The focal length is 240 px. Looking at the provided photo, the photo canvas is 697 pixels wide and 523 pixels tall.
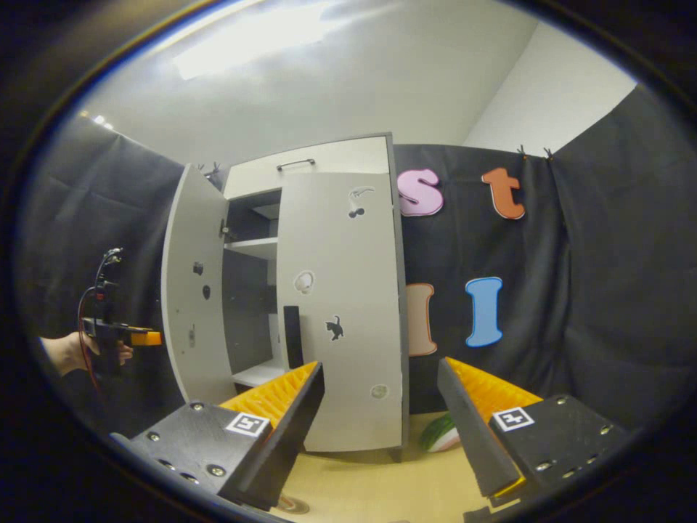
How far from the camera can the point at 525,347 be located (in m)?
0.684

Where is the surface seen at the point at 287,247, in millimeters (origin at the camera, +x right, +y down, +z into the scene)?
(-143, -37, 526)

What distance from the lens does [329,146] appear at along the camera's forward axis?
1.958ft

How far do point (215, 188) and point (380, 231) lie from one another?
0.496m

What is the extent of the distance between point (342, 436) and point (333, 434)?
0.024 metres

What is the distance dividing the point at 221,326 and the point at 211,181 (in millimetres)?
950

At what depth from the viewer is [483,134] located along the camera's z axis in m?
1.576

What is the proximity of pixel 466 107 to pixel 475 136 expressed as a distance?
36.5 cm

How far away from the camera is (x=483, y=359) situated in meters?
0.728

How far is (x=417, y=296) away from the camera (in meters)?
0.815

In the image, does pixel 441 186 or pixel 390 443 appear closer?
pixel 390 443

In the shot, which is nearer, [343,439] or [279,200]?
[343,439]

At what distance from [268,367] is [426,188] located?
0.972m

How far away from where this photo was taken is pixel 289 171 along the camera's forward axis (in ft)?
1.984

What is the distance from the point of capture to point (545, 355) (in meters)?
0.651

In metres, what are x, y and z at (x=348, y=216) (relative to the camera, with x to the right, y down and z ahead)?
(0.000, -0.118, 0.531)

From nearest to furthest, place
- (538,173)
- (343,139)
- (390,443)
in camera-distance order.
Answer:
1. (390,443)
2. (343,139)
3. (538,173)

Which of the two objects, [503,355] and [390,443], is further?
[503,355]

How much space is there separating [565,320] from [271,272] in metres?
1.269

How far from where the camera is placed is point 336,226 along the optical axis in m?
0.531

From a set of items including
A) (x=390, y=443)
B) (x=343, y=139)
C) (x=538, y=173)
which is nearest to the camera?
(x=390, y=443)

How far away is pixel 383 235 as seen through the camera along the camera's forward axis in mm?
508

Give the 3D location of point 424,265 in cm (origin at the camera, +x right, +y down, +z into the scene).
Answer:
(27.9, 1.6, 82.1)
